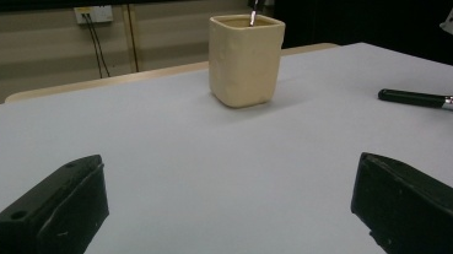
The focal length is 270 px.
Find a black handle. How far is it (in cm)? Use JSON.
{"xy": [413, 97], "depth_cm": 38.4}
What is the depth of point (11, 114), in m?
0.37
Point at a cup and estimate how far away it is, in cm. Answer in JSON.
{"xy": [246, 58], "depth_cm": 33.2}
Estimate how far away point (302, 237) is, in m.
0.21
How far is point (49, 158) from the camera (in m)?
0.29
